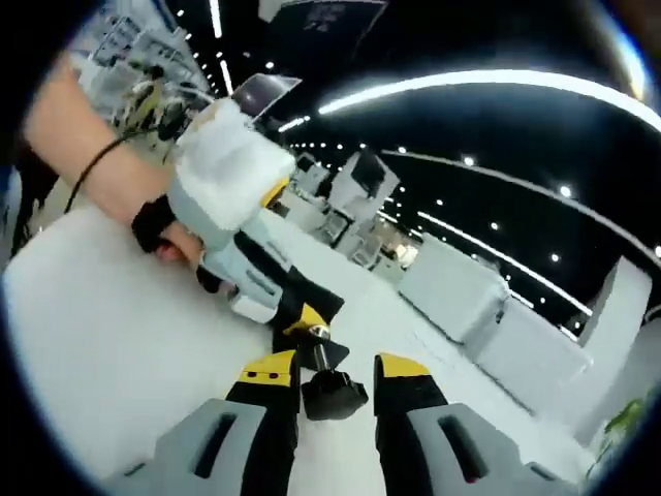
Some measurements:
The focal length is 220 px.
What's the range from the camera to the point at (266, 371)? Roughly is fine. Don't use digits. Eight centimetres
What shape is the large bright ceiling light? It is a long, curved arc.
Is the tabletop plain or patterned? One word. Plain
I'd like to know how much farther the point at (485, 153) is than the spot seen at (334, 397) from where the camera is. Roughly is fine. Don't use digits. Two hundred twenty-nine centimetres
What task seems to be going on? Handling a small dark object with grippers
